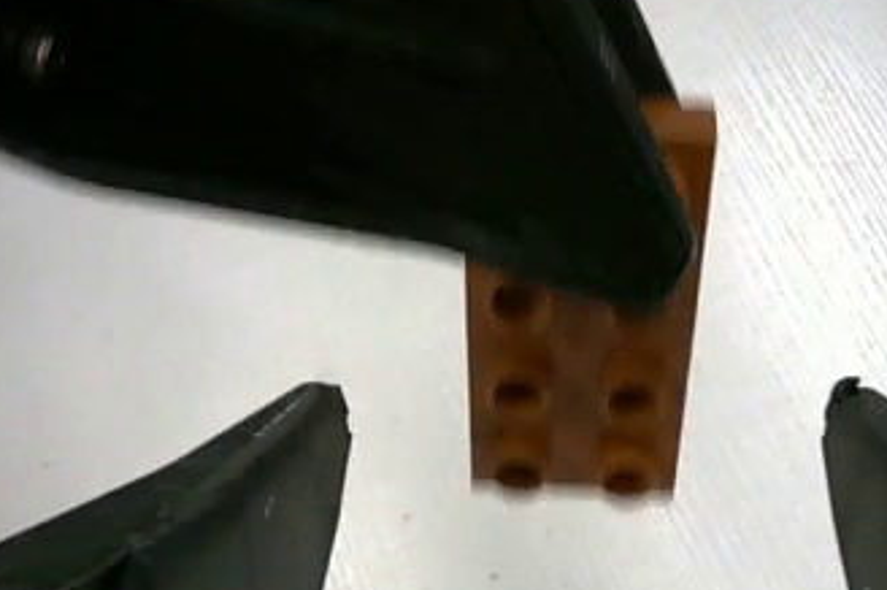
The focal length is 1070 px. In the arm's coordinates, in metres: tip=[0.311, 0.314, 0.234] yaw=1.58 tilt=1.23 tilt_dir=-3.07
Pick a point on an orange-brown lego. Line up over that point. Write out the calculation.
Orange-brown lego: pixel (574, 377)
Where the gripper would land: (580, 407)
Error right in the picture: about 0.000 m
Error up in the picture: about 0.003 m
Picture right, in the arm's axes = (cos(yaw), sin(yaw)) = (cos(1.58), sin(1.58)) = (-0.009, 1.000)
Picture up, in the arm's axes = (-sin(yaw), cos(yaw)) = (-1.000, -0.009)
Move = error right * picture right + error up * picture up = 0.000 * (-0.009, 1.000) + 0.003 * (-1.000, -0.009) = (-0.003, 0.000) m
Target = tip + move = (0.311, 0.314) + (-0.003, 0.000) = (0.308, 0.314) m
Length of the move = sqrt((-0.003)^2 + 0.000^2) = 0.003 m
Already lined up (within 0.02 m)? 0.003 < 0.02, so yes
